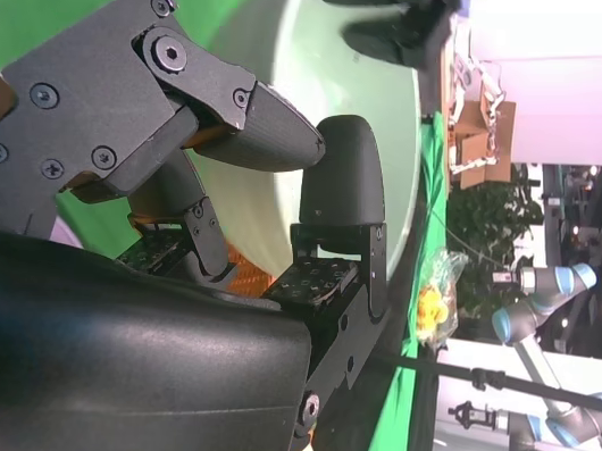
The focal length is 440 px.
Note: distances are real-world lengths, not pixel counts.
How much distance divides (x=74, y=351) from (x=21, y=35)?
0.235 metres

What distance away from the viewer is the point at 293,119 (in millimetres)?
144

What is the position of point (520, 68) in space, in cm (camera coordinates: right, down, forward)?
(112.4, -80.2, 220.0)

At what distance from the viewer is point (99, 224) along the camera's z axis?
0.290m

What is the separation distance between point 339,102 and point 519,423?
1354mm

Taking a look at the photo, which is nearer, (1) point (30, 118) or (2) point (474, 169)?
(1) point (30, 118)

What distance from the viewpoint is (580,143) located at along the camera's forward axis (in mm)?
2474

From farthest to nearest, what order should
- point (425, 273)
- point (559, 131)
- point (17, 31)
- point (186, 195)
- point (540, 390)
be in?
point (559, 131) → point (425, 273) → point (540, 390) → point (17, 31) → point (186, 195)

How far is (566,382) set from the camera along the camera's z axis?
5.613 feet

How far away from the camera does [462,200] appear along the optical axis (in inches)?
168.17

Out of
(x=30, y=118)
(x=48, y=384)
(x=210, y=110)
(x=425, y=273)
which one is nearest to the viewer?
(x=48, y=384)

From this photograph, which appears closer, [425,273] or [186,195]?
[186,195]

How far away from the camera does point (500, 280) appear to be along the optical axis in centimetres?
120.8

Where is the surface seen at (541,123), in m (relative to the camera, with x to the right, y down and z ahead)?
(1.350, -0.575, 2.416)

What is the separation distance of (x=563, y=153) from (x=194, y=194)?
9.515 ft

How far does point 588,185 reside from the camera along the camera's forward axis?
4.508 meters

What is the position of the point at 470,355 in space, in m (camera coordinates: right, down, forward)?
(0.719, 0.548, 1.836)

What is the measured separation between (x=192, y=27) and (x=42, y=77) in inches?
12.05

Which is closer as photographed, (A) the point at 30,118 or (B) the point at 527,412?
(A) the point at 30,118

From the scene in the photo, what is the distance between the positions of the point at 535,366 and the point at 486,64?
151.1 cm

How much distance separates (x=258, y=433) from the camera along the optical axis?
93mm

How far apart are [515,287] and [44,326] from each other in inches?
51.89

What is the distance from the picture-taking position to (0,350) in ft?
0.206
